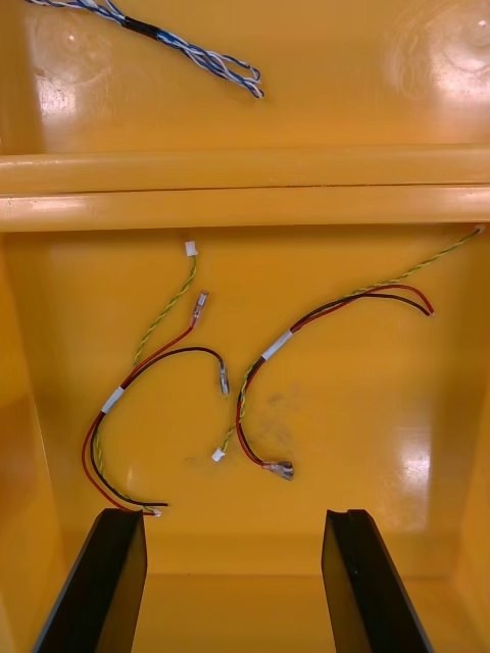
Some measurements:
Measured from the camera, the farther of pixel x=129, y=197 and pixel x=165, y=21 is pixel x=165, y=21.
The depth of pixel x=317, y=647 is 10.6 in.
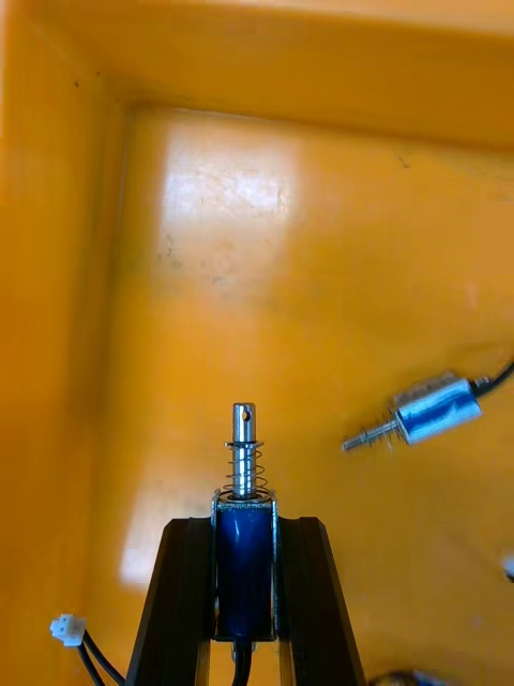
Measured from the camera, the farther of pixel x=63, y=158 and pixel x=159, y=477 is pixel x=159, y=477.
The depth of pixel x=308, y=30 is 4.0 in.
